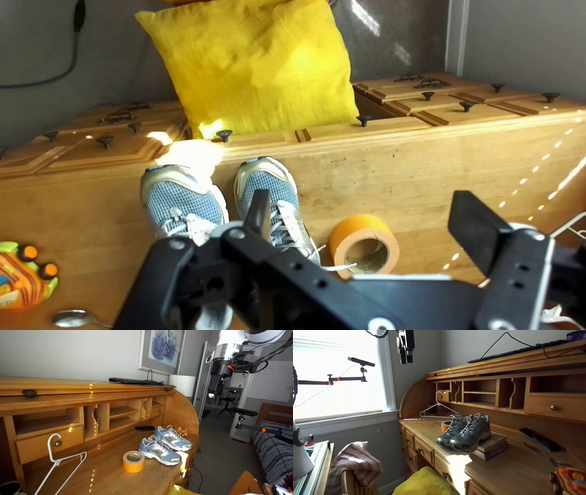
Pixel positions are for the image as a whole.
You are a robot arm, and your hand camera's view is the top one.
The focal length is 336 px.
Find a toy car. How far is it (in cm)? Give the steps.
Position in the image: (23, 277)
Endpoints: (29, 244), (29, 307)
Size in the image = 307 - 244 = 63 px
Physical size ≈ 10.3 cm
Distance from the camera = focal length · physical size / size in the image = 336 · 10.3 / 63 = 54.9 cm
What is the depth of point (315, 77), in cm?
73.6
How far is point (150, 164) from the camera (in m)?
0.54
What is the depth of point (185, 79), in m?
0.73
